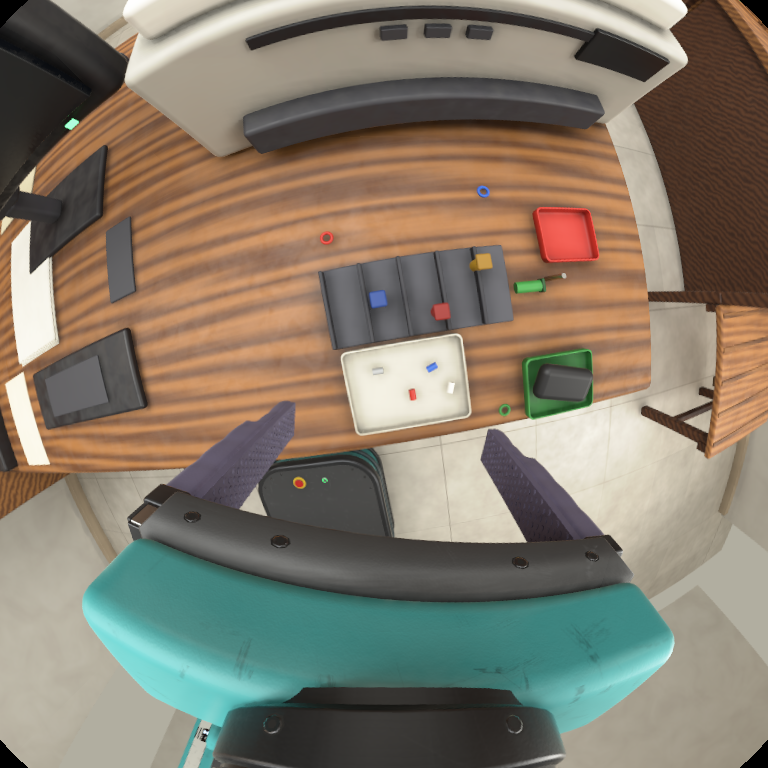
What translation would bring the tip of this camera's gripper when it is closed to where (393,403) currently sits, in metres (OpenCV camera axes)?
(0.010, -0.003, 0.278)

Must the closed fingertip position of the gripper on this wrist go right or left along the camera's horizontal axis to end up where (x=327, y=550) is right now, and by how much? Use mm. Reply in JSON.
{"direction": "left", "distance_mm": 17}

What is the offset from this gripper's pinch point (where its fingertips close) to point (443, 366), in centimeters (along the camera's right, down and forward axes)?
(8.5, -5.9, 26.5)

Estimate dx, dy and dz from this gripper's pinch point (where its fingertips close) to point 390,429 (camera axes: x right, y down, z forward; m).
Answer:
(0.005, 0.037, 0.272)

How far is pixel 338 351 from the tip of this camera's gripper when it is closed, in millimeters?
286

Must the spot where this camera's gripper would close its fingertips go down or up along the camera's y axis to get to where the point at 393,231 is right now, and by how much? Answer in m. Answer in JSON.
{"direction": "up", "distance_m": 0.258}

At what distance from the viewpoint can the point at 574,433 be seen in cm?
132.1

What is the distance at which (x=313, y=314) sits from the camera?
459mm

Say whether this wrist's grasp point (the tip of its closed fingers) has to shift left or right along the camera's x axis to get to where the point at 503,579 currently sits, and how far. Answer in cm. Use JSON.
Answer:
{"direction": "right", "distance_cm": 2.3}

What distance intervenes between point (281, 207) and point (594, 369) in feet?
1.929

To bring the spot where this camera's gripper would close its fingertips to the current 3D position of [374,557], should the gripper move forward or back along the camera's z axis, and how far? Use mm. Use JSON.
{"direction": "back", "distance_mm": 141}

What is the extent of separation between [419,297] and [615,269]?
0.369 m

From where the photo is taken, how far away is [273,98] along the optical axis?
0.919 feet

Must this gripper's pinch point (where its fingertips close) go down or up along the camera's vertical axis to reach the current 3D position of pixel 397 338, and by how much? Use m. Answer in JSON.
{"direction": "up", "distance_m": 0.099}

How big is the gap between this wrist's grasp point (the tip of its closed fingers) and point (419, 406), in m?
0.283

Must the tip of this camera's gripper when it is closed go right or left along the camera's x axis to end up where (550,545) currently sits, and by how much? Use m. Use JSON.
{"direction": "right", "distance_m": 0.042}

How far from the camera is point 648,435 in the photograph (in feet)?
4.347

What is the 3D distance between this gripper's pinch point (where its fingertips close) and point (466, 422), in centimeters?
31.5

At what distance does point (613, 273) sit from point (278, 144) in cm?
58.9

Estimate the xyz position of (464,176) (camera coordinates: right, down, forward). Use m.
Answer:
(0.125, -0.323, 0.407)
